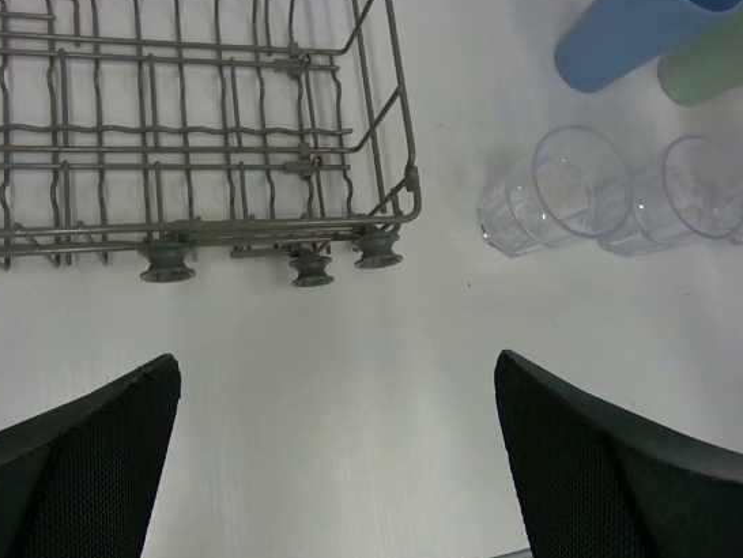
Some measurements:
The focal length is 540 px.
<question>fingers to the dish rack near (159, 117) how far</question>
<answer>12 inches</answer>
